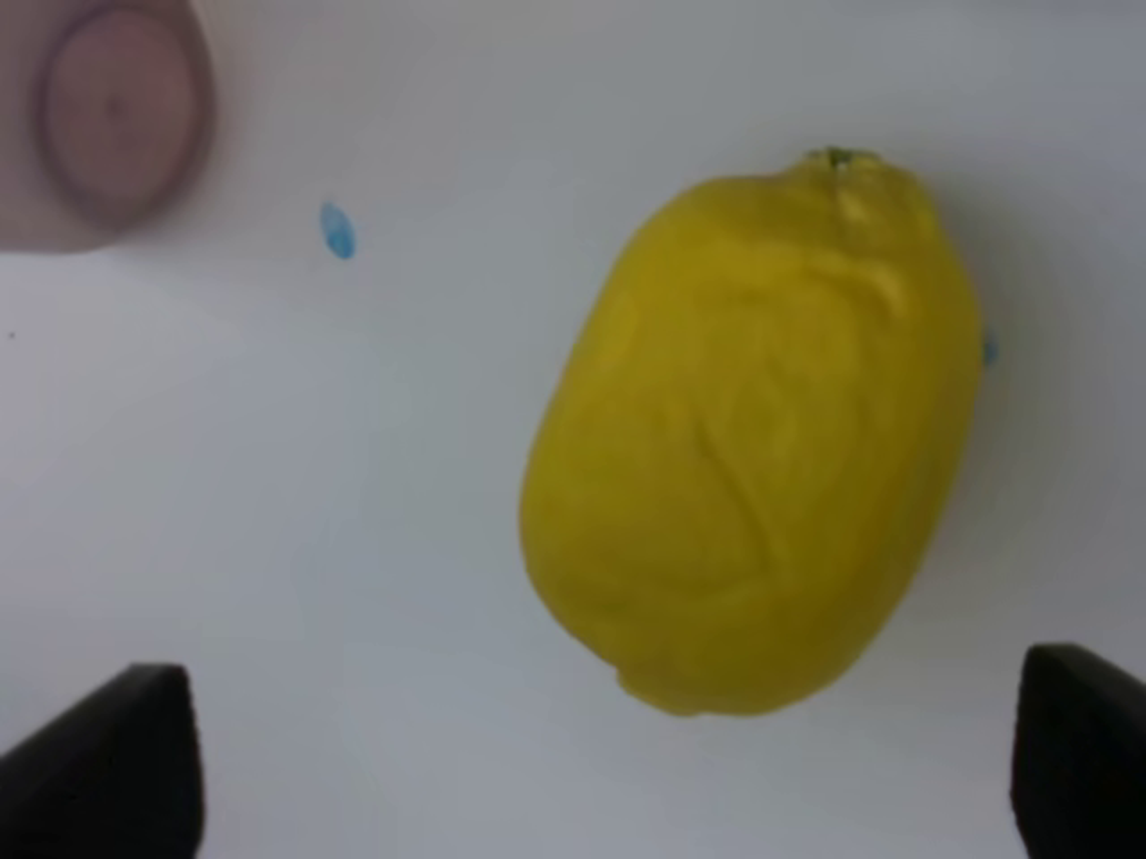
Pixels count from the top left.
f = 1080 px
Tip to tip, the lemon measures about 9 cm.
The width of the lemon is 6 cm.
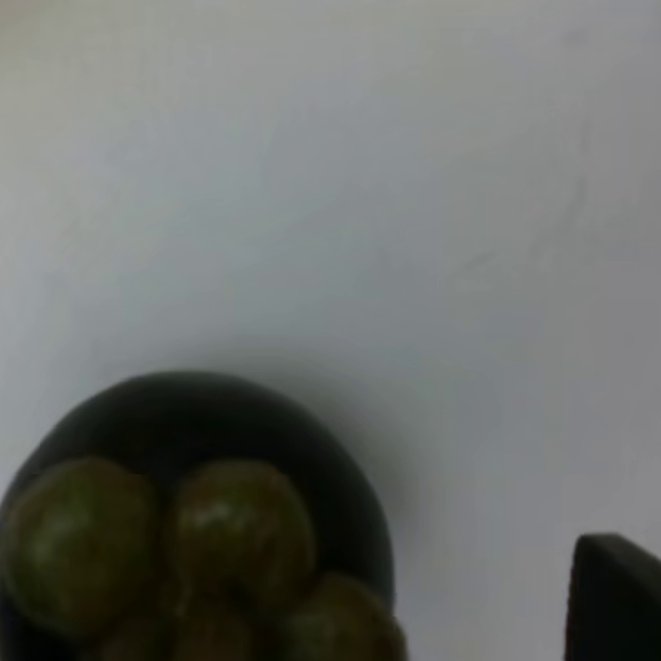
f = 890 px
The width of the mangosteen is 2 cm.
